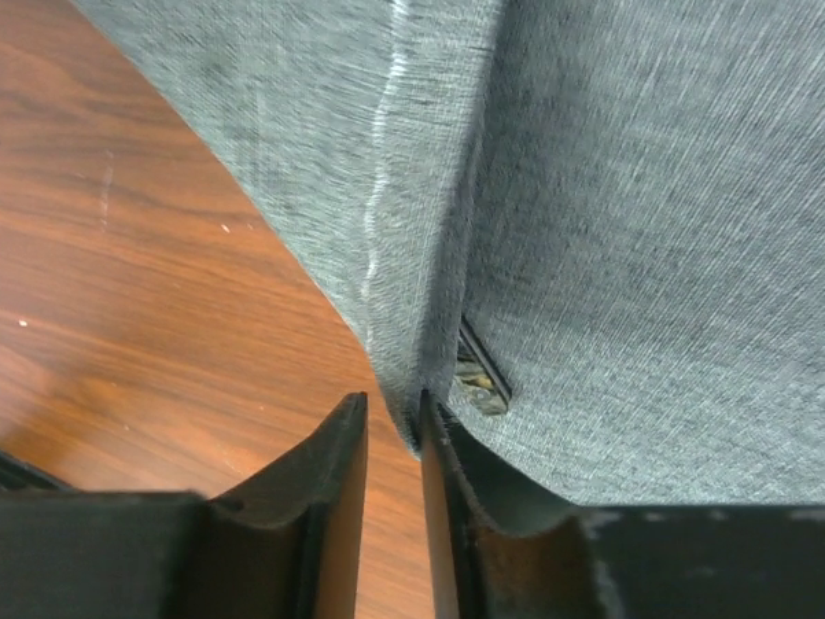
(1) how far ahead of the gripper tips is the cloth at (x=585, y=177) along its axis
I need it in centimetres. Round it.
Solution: Around 3 cm.
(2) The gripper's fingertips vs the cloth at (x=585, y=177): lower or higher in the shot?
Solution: Lower.
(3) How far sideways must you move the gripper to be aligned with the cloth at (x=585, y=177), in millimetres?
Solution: Right: 47 mm.
